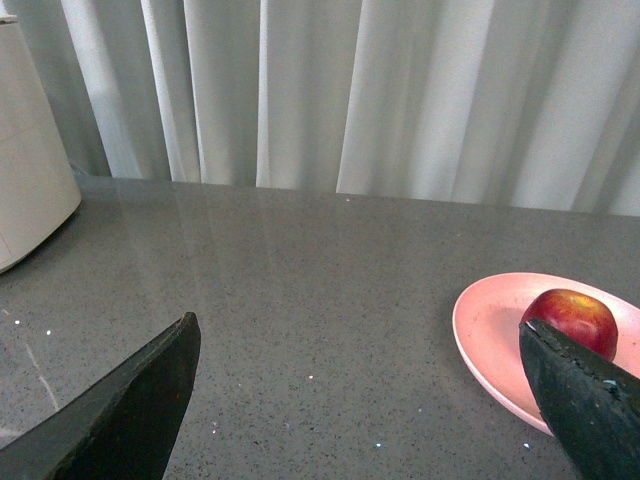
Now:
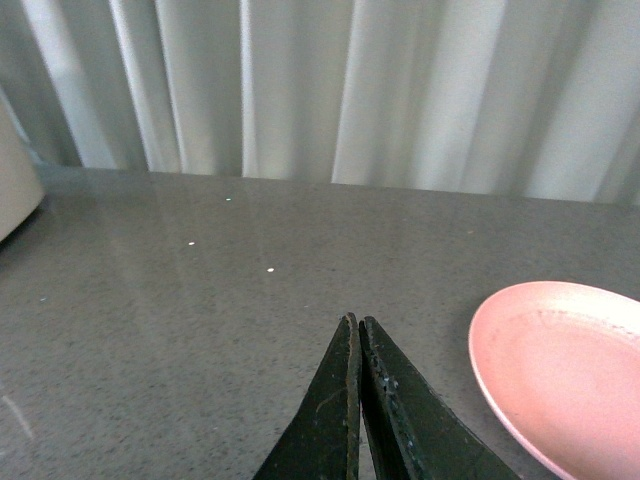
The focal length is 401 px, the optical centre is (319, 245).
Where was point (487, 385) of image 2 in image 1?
[466, 351]
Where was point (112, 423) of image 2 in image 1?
hidden
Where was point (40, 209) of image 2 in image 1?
[77, 212]
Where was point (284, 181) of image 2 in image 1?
[293, 191]
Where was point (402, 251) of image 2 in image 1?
[398, 250]
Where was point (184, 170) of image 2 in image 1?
[203, 180]
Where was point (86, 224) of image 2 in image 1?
[118, 225]
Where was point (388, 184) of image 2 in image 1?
[387, 194]
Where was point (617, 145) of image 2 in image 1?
[589, 160]
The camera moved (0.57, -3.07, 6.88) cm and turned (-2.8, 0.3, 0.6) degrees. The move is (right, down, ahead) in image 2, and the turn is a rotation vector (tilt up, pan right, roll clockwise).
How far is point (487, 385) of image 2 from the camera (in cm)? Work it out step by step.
Same point in image 1: (466, 351)
Lens distortion: small
Without the rotation = (466, 351) rotated by (2.8, -0.3, -0.6) degrees = (463, 329)
Shift in y = 329 − 385 = -56 px
Pixels from centre = 329 − 245 = 84 px
Depth = (focal length × move down − pixels from centre × move ahead) / shift = (401 × (-3.07) − 84 × 6.88) / (-56) = (-1231.07 − 577.92) / (-56) = -1808.99 / (-56) = 32.3 cm
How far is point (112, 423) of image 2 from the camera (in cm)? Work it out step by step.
Same point in image 1: hidden, so can't triangulate
Estimated depth ≈ 31.0 cm
